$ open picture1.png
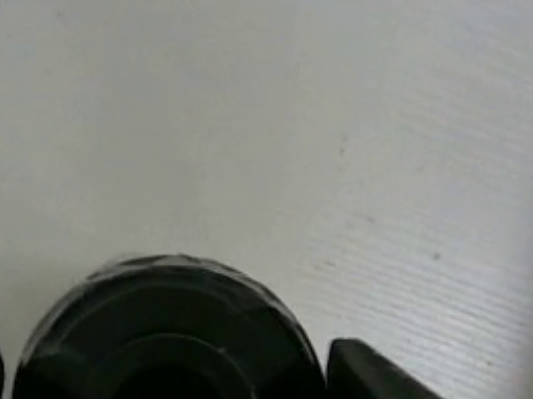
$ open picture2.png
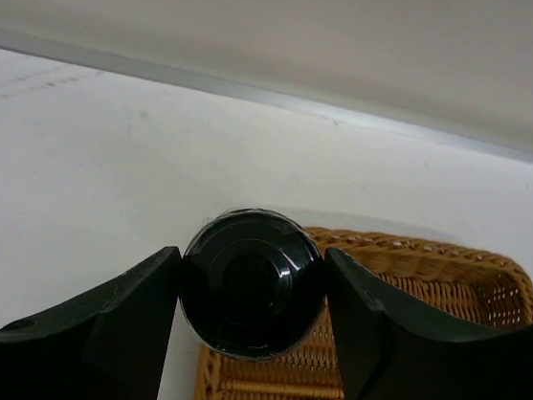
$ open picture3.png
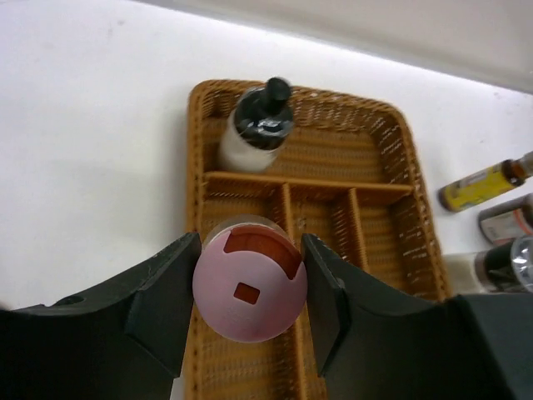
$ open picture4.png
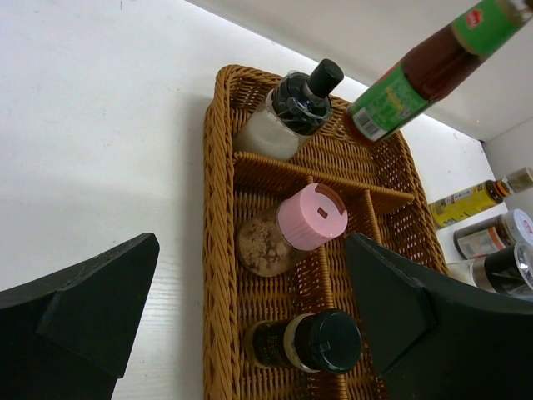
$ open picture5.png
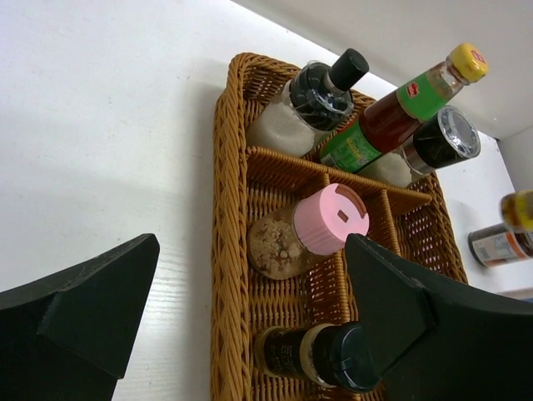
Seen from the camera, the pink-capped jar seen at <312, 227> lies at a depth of 9 in.
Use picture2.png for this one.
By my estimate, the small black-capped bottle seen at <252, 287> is 5 in from the camera.
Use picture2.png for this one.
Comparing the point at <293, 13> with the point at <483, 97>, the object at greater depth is the point at <483, 97>.
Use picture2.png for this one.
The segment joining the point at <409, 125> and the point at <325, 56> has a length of 6 in.
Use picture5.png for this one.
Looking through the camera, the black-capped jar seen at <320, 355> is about 8 in away.
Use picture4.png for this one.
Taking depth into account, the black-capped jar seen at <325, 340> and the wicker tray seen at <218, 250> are 4 in apart.
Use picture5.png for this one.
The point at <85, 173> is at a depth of 11 in.
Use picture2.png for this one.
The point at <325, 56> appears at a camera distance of 16 in.
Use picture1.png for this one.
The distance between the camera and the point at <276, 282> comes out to 10 in.
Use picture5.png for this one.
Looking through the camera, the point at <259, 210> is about 13 in away.
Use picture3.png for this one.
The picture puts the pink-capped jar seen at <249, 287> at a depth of 5 in.
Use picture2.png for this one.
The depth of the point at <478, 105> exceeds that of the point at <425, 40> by 3 in.
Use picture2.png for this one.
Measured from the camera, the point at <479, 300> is 15 in away.
